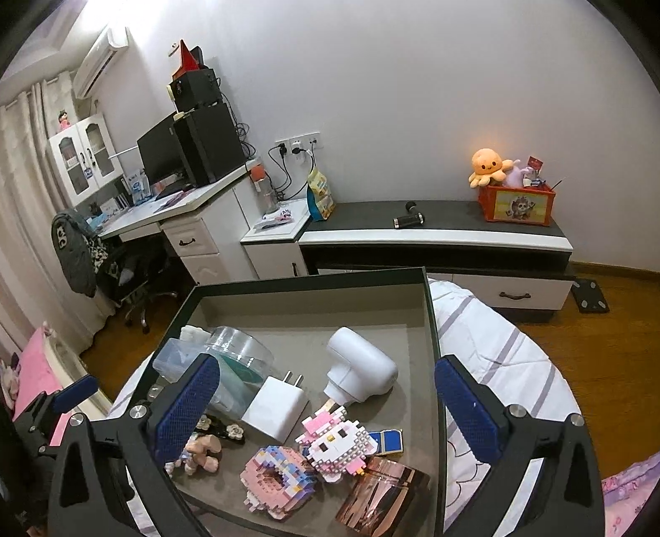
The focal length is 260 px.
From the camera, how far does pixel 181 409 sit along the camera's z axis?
68 mm

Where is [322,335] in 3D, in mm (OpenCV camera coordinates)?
(-7, 70, 266)

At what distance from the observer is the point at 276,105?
1.06m

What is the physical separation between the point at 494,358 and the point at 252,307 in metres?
0.27

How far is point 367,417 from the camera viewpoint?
18.4cm

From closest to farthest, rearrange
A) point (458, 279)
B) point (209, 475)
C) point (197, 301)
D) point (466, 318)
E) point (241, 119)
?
point (209, 475), point (466, 318), point (197, 301), point (458, 279), point (241, 119)

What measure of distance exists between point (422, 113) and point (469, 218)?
1.612ft

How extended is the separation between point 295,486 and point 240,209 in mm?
1199

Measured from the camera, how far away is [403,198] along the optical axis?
1.19 meters

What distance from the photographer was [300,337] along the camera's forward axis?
270 mm

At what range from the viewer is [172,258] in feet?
6.65

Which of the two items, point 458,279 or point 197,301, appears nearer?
point 197,301

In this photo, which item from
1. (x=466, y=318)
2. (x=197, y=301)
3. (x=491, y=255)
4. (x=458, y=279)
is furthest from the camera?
(x=458, y=279)

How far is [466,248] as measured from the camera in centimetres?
84.3

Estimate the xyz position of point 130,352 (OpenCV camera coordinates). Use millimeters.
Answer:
(-1388, 558, 1325)

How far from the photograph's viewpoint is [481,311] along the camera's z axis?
0.788ft

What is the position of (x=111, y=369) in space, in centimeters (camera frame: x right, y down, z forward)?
(-154.5, 68.2, 121.9)

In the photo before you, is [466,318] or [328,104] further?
[328,104]

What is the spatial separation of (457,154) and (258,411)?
1.19m

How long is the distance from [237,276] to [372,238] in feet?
2.11

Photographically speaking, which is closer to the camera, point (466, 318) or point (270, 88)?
point (466, 318)

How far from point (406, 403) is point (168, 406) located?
0.18 m

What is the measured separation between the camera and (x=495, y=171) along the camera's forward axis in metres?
0.80
